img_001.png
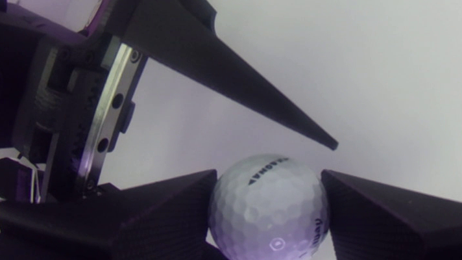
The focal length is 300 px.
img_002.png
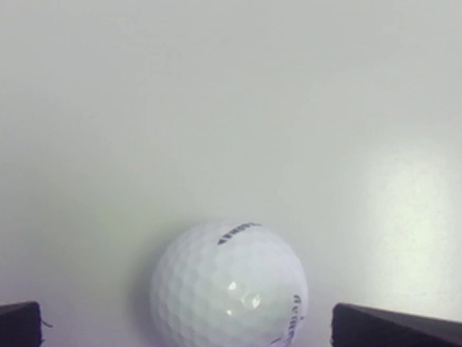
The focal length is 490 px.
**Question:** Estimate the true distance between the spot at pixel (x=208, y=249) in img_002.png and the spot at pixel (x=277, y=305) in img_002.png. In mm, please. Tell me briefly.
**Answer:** The distance is about 22 mm.

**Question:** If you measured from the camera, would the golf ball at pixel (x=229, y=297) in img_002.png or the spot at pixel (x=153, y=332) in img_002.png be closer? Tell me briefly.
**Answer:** The closer one is the golf ball at pixel (x=229, y=297) in img_002.png.

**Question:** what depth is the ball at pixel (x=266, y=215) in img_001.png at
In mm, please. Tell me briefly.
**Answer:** About 101 mm.

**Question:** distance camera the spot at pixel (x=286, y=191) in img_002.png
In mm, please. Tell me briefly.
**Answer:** Roughly 158 mm from the viewpoint.

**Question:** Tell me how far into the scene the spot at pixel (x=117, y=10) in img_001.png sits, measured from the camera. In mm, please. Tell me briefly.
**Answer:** 93 mm from the camera.

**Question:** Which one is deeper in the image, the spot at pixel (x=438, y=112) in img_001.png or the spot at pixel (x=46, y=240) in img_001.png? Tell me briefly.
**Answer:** The spot at pixel (x=438, y=112) in img_001.png is further away.

